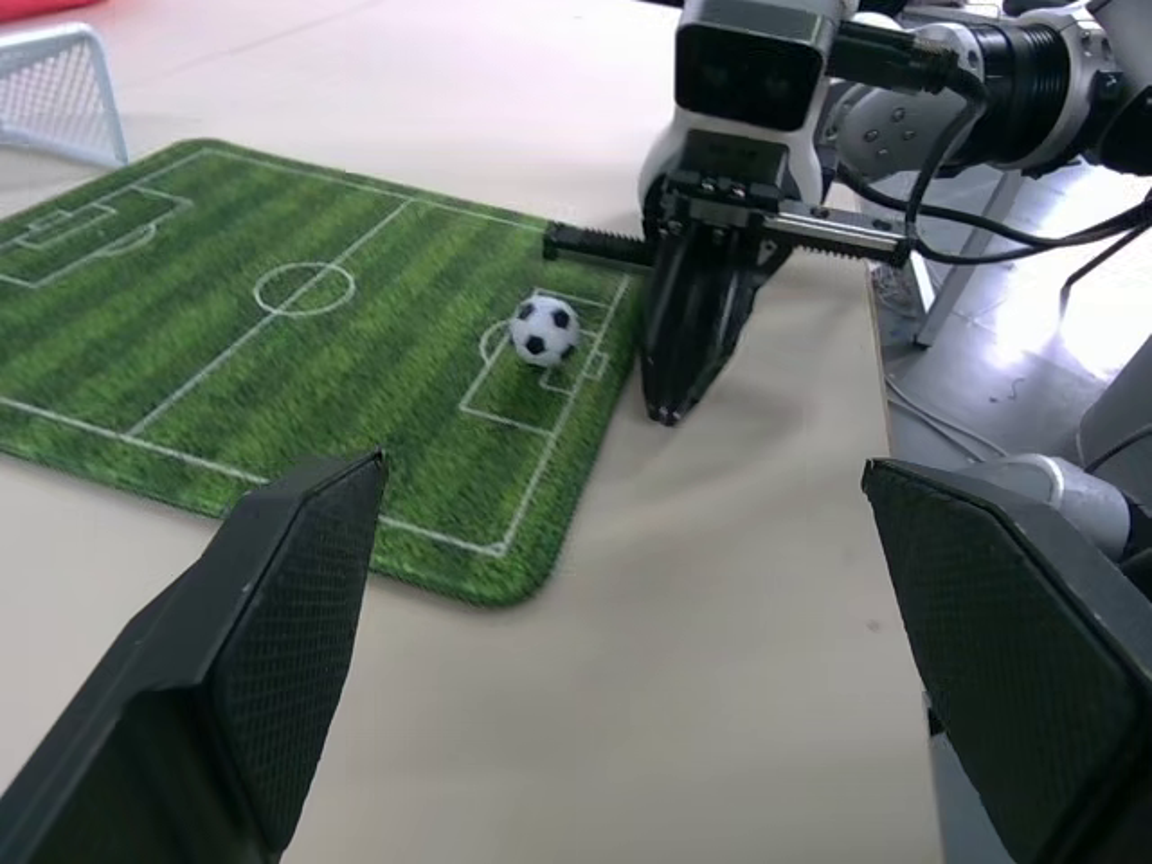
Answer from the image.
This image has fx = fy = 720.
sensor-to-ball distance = 213 millimetres
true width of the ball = 21 millimetres
